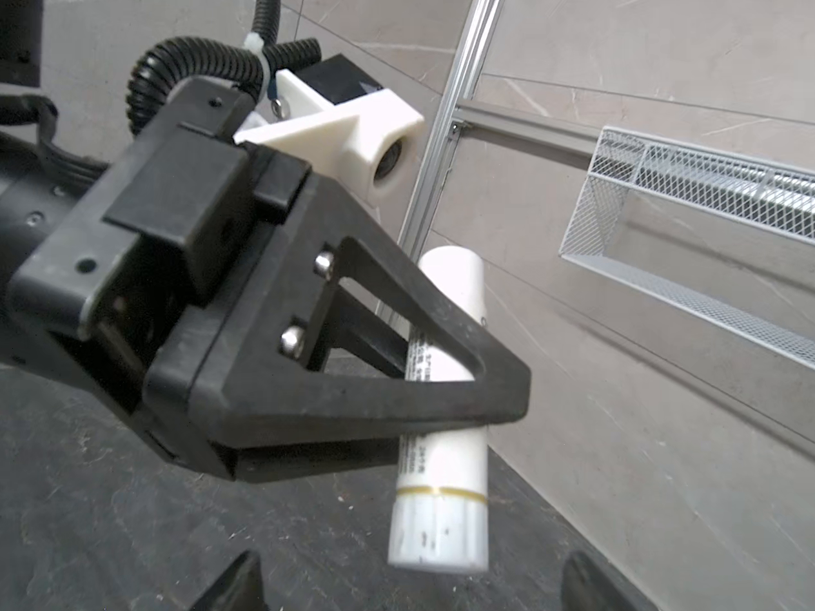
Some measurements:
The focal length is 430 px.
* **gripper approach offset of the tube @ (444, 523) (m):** 0.013
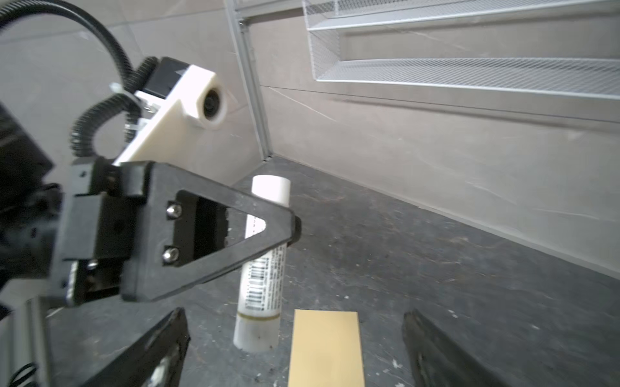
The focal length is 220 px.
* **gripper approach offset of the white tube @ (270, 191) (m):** 0.054
